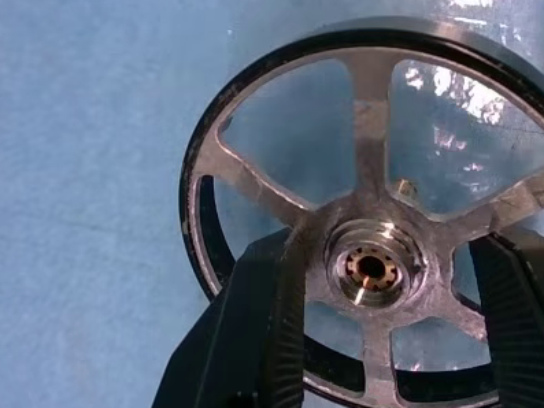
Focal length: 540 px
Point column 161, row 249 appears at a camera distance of 18 centimeters.
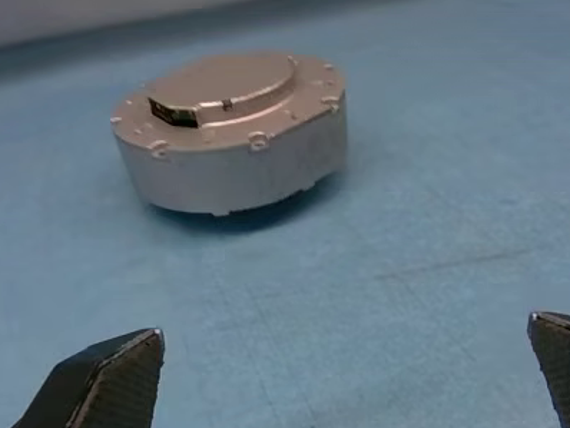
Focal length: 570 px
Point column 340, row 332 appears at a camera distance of 18 centimeters.
